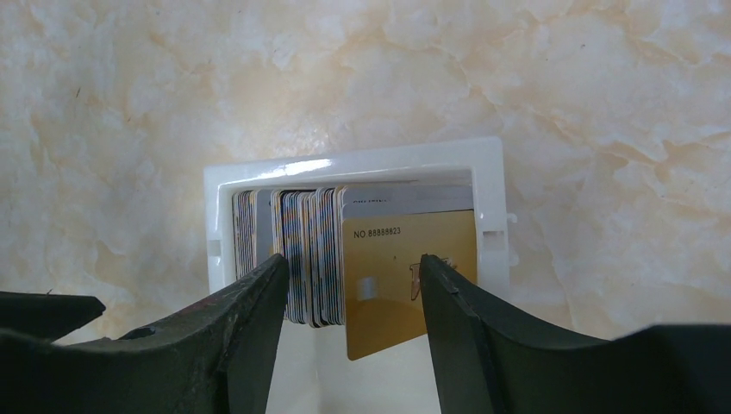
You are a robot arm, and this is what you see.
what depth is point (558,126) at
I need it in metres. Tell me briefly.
0.188 metres, roughly.

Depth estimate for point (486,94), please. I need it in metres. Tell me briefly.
0.197 metres.

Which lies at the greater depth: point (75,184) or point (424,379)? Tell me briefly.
Point (75,184), I'd say.

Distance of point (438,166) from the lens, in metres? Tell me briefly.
0.129 metres or so.

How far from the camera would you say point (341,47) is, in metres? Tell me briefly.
It's about 0.220 metres away.

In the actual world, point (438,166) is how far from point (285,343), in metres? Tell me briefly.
Looks like 0.164 metres.

